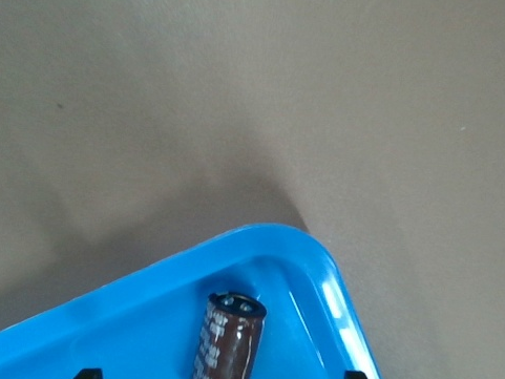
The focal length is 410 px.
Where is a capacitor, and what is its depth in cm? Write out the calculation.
Pixel: (225, 358)
Edge pixels: (196, 352), (252, 367)
Apparent size = sqrt((252 - 196)^2 + (367 - 352)^2) = 58 px
Physical size: about 2.8 cm
Depth = focal length * physical size / apparent size = 410 * 2.8 / 58 = 19.8 cm
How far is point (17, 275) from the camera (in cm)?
20.7
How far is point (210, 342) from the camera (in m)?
0.192
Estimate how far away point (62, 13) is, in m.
0.179
